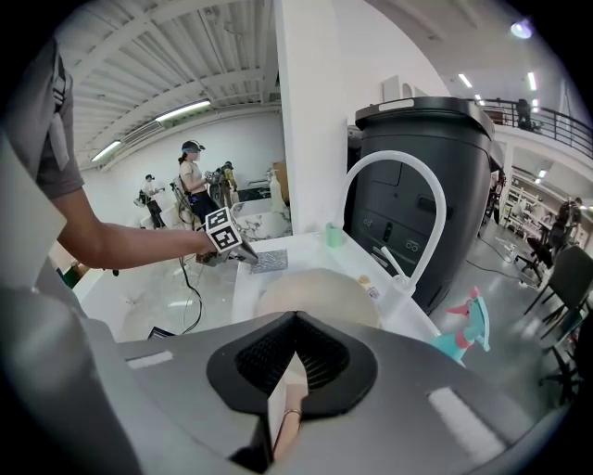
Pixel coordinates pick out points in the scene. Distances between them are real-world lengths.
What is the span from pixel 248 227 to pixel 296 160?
0.584 metres

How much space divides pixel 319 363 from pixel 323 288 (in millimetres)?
380

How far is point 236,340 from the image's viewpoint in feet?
0.205

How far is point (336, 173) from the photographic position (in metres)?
0.580

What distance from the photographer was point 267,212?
0.926 m

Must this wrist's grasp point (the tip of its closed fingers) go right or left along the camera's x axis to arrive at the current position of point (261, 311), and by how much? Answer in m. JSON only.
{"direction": "left", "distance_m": 0.086}

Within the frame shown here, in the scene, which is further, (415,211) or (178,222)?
(178,222)

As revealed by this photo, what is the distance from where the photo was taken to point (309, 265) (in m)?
0.501

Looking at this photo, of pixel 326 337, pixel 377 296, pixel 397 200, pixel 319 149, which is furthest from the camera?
pixel 319 149

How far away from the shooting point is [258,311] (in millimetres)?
341

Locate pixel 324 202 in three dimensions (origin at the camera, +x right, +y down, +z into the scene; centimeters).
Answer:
(13.0, -17.8, 64.0)

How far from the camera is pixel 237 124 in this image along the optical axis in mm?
2690

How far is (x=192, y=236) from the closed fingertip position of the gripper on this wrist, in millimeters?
313

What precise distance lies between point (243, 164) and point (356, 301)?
385.3cm

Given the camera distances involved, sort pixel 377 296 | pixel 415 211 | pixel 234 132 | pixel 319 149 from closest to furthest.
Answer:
1. pixel 377 296
2. pixel 415 211
3. pixel 319 149
4. pixel 234 132

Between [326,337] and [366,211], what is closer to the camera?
[326,337]

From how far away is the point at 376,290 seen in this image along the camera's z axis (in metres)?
0.372

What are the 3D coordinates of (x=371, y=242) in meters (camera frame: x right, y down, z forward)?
(0.354, 0.010, 0.626)

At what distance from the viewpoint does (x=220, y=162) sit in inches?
120.38

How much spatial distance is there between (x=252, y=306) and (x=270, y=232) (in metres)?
0.680

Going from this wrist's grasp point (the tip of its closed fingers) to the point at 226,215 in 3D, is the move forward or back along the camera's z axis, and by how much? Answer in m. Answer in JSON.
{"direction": "forward", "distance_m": 0.212}

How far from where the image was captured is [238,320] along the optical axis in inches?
12.61

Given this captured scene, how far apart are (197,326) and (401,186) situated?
1.731 meters

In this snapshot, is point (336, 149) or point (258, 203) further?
point (258, 203)

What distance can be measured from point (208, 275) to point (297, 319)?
1.881 metres

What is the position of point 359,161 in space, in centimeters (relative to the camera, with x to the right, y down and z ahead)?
(11.7, -14.6, 22.8)

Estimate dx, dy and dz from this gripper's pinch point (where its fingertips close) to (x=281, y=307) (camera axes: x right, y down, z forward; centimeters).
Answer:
(-3.8, 13.3, 26.0)
